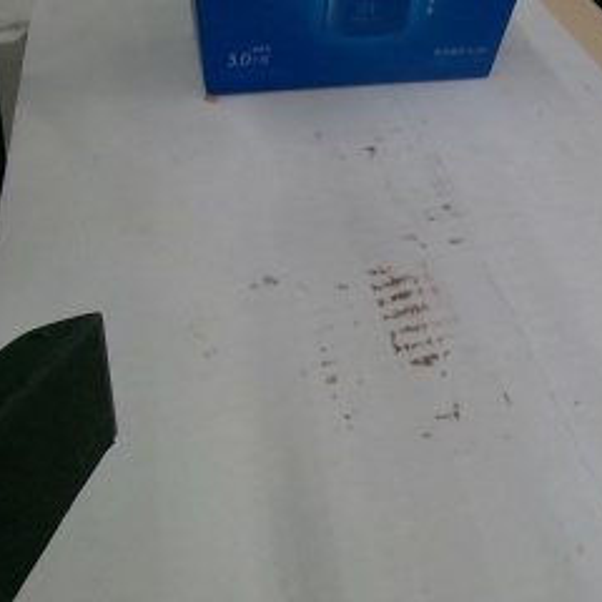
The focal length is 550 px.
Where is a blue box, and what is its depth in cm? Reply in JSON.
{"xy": [277, 43], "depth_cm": 40.9}
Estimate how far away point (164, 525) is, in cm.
24.4
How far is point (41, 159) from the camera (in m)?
0.38
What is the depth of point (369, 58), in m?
0.44
